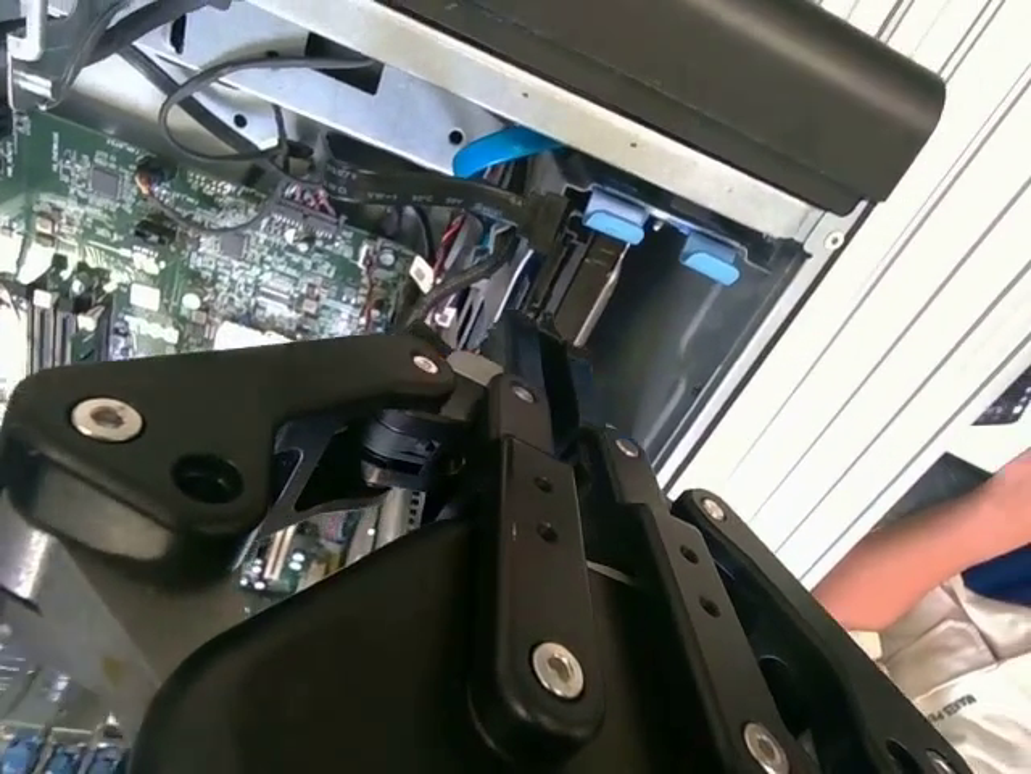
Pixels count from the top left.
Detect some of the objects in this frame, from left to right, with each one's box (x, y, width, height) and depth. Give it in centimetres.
1. green circuit board: [0, 113, 414, 251], 30.7 cm
2. black cable: [43, 0, 86, 110], 16.8 cm
3. open metal computer case: [53, 0, 978, 582], 17.4 cm
4. black cable: [121, 45, 135, 107], 27.4 cm
5. black cable: [140, 181, 148, 54], 30.4 cm
6. black cable: [158, 55, 214, 108], 19.9 cm
7. blue cable: [453, 126, 109, 53], 16.3 cm
8. blue plastic latch: [583, 190, 65, 55], 16.9 cm
9. blue plastic latch: [680, 232, 59, 53], 17.5 cm

